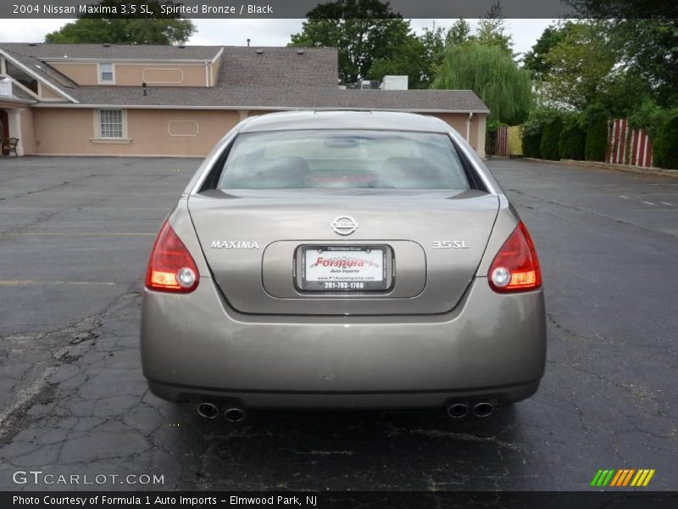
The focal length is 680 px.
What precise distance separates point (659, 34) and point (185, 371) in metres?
23.3

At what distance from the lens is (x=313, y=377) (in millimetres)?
2807

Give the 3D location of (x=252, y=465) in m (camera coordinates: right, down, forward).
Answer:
(-0.41, 0.99, 3.21)

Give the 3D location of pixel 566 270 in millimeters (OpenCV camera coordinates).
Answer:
(2599, 179, 7816)

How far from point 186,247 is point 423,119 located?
1.99 m

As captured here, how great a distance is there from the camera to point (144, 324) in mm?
3025

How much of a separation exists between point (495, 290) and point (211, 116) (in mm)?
37612

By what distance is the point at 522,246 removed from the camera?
3.03 m

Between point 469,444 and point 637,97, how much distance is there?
90.0 feet

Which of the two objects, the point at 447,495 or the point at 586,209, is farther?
the point at 586,209

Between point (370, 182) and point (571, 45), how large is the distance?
42.2m

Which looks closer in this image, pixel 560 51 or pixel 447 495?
pixel 447 495

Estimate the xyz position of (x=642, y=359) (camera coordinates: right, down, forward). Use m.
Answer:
(2.09, 0.72, 4.72)

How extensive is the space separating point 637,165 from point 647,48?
4.89 meters

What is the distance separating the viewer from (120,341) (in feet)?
16.6

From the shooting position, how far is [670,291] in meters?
6.76

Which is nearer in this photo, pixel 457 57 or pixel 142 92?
pixel 142 92

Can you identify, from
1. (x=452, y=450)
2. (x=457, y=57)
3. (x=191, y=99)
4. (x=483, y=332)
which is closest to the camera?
(x=483, y=332)

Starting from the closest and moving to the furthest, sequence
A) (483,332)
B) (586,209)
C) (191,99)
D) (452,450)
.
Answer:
(483,332)
(452,450)
(586,209)
(191,99)

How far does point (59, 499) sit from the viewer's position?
2916 millimetres

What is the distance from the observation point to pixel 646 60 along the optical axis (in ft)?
77.8

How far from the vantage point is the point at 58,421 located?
3.67 metres

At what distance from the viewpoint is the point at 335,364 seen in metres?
2.79
